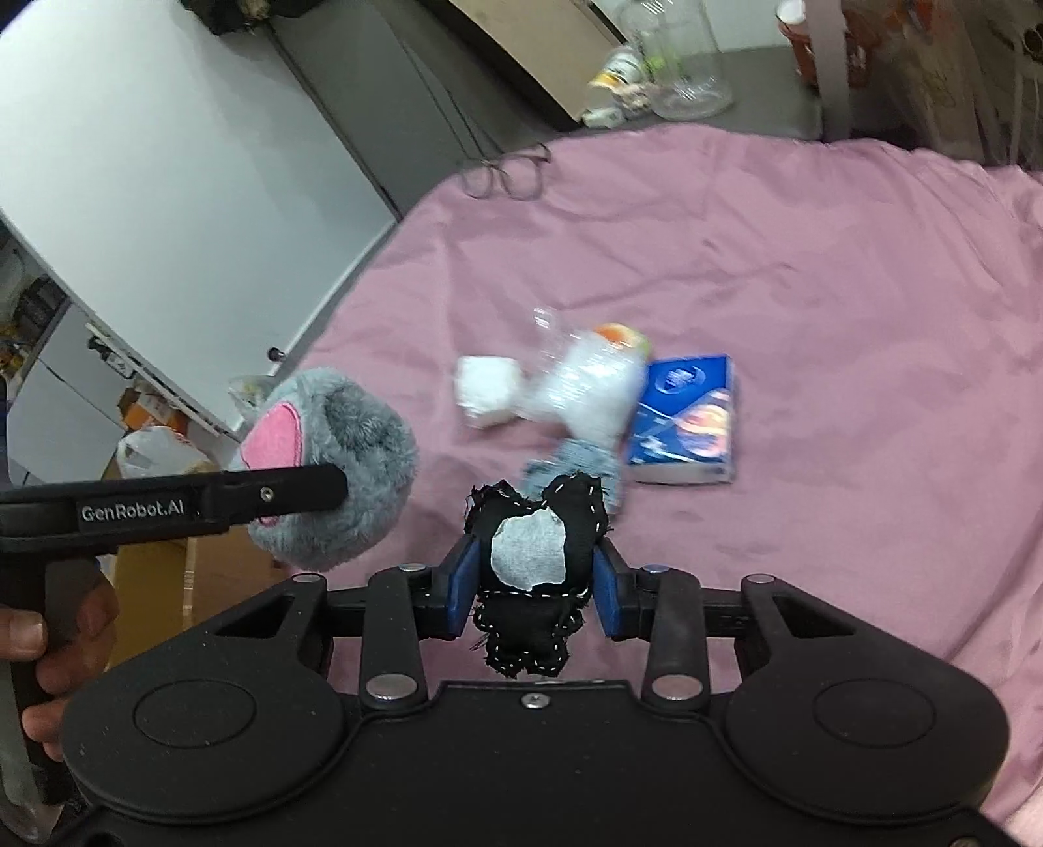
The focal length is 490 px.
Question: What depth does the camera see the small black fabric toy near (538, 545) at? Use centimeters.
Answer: Maybe 13.2 centimeters.

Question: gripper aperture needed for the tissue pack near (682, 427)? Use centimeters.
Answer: Around 5.3 centimeters across.

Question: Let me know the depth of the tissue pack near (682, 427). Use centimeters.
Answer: 24.0 centimeters or so.

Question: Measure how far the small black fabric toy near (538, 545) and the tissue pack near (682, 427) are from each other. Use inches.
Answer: 5.3 inches

